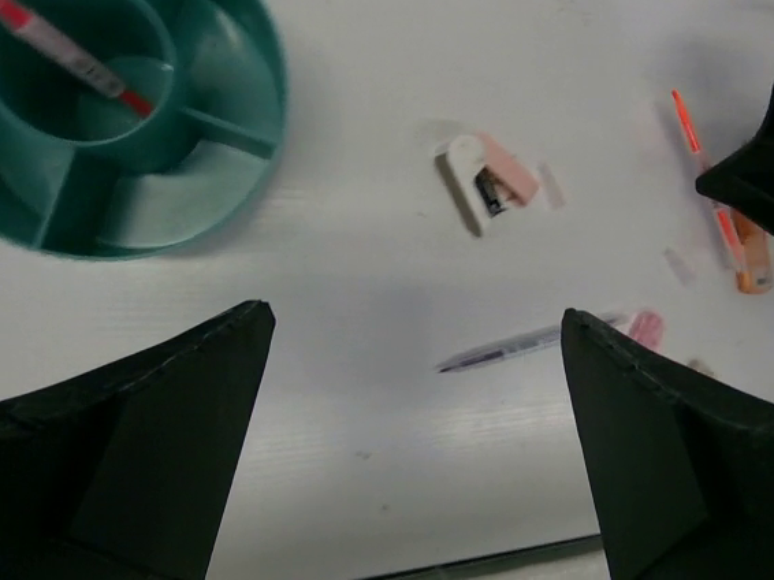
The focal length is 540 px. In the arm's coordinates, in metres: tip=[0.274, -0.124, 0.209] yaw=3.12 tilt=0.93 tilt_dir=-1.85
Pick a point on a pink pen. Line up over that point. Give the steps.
Pink pen: at (26, 25)
Spot straight below the gripper: (325, 282)
Gap right in the image ~ -0.120 m
Gap up in the image ~ 0.097 m
Image right, in the arm's axes = (cos(yaw), sin(yaw)) = (cos(3.12), sin(3.12)) = (-1.000, 0.022)
Image up, in the arm's axes = (-sin(yaw), cos(yaw)) = (-0.022, -1.000)
Move = gap right * image right + gap up * image up = -0.120 * (-1.000, 0.022) + 0.097 * (-0.022, -1.000) = (0.118, -0.100) m
New position = tip + move = (0.274, -0.124) + (0.118, -0.100) = (0.392, -0.224) m
Distance to move = sqrt(0.118**2 + (-0.100)**2) = 0.155 m
Lined up to begin with (within 0.02 m)? 0.155 >= 0.02, so no
